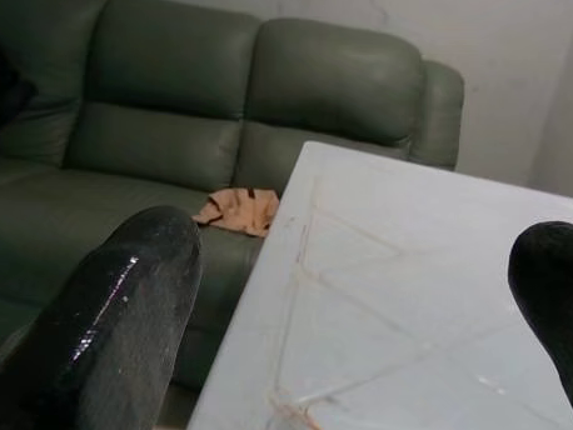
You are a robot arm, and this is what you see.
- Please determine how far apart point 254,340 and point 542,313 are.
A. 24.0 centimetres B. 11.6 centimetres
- A
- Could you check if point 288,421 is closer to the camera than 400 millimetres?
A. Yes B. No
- A
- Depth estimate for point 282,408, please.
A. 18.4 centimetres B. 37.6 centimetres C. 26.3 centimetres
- C
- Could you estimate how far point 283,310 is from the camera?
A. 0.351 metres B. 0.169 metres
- A
